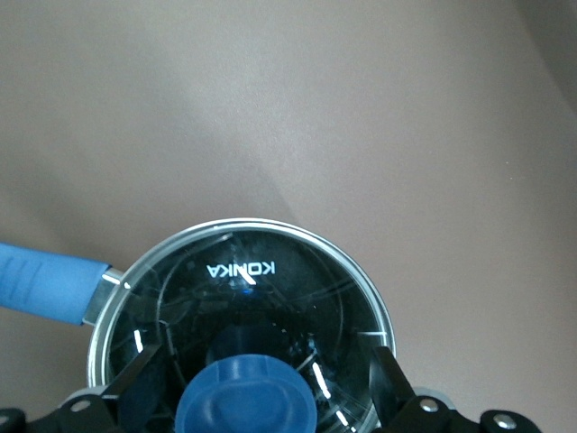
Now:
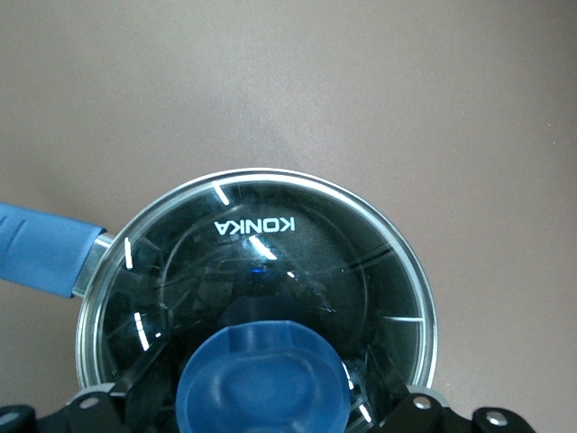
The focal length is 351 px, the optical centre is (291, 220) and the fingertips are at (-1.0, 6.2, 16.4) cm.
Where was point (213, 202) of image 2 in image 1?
[205, 247]
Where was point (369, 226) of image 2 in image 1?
[338, 266]
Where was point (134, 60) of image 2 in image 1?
[133, 103]
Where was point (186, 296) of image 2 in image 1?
[184, 315]
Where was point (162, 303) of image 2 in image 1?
[163, 320]
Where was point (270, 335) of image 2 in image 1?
[252, 366]
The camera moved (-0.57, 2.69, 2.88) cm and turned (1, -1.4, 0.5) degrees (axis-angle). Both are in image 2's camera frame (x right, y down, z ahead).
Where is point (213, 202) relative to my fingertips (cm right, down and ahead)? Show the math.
Match in image 1: (205, 247)
Lens distortion: small
Corrected for the turn = (205, 247) rotated by (-1, 1.4, -0.5) degrees = (214, 254)
Parallax in y = 254 - 202 = 52 px
Pixels from centre = 254 - 220 = 34 px
Depth = (focal length * move down - pixels from centre * move ahead) / parallax = (351 * 2.69 - 34 * 2.88) / 52 = (944.19 - 97.92) / 52 = 846.27 / 52 = 16.3 cm
Right of the camera = (x - centre x) * depth / focal length = (213 - 291) * 16.3 / 351 = -3.6 cm
Down from the camera = (y - centre y) * depth / focal length = (202 - 220) * 16.3 / 351 = -0.8 cm
From the fingertips = (right, down, depth) - fingertips = (-3.6, -0.8, 16.3) - (-1.0, 6.2, 16.4) = (-2.6, -7.0, -0.1) cm
Would closing now pinch that exact spot? no
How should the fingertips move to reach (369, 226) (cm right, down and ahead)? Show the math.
Match in image 1: (338, 266)
Lens distortion: small
Corrected for the turn = (338, 266) rotated by (-1, 1.4, -0.5) degrees = (347, 272)
Parallax in y = 272 - 226 = 46 px
Pixels from centre = 272 - 220 = 52 px
Depth = (focal length * move down - pixels from centre * move ahead) / parallax = (351 * 2.69 - 52 * 2.88) / 46 = (944.19 - 149.76) / 46 = 794.43 / 46 = 17.3 cm
Right of the camera = (x - centre x) * depth / focal length = (369 - 291) * 17.3 / 351 = 3.8 cm
Down from the camera = (y - centre y) * depth / focal length = (226 - 220) * 17.3 / 351 = 0.3 cm
From the fingertips = (right, down, depth) - fingertips = (3.8, 0.3, 17.3) - (-1.0, 6.2, 16.4) = (4.8, -5.9, 0.9) cm
Would closing now pinch that exact spot? no
